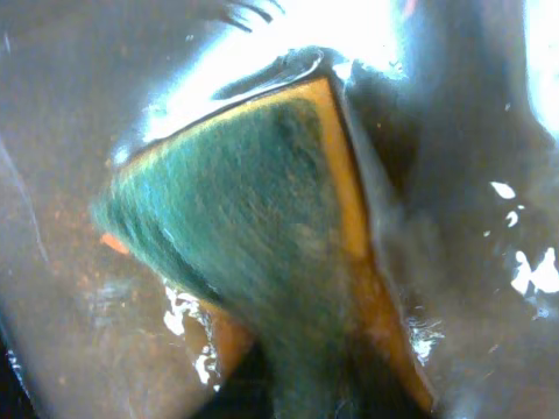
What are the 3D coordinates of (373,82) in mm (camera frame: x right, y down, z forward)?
(23, -31, 91)

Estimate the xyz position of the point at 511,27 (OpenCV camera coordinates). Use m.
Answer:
(0.054, -0.042, 0.083)

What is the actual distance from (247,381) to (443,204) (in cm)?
6.3

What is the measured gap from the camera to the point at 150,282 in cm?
11.0

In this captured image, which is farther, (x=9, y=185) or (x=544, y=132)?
(x=9, y=185)

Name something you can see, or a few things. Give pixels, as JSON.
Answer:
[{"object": "sponge", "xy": [245, 199]}]

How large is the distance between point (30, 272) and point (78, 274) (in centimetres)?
1.5

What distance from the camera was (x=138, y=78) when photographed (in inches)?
3.89

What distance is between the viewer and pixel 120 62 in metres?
0.10

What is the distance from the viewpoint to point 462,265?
96 mm

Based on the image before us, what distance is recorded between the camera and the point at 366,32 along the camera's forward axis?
3.46 inches

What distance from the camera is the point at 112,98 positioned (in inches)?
3.97

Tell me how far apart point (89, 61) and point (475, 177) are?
0.336ft

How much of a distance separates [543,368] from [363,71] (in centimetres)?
9.4

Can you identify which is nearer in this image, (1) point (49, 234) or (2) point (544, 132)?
(2) point (544, 132)

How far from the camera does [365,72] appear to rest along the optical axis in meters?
0.09

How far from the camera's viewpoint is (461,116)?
0.09 metres
